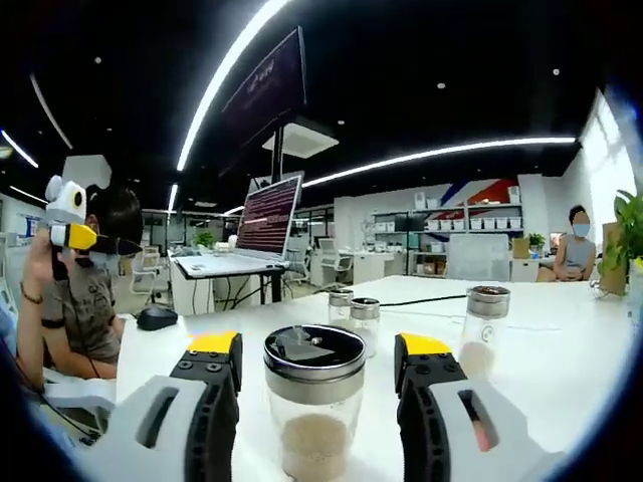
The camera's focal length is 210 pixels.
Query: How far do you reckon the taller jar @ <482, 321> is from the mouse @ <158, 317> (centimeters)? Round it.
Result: 53 cm
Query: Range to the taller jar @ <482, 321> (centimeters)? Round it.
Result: 16 cm
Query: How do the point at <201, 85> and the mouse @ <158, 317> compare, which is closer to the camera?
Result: The mouse @ <158, 317>
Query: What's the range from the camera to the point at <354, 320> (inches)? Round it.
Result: 12 in
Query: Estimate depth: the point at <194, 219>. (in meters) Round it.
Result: 4.46 m
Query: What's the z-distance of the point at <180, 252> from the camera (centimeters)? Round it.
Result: 204 cm
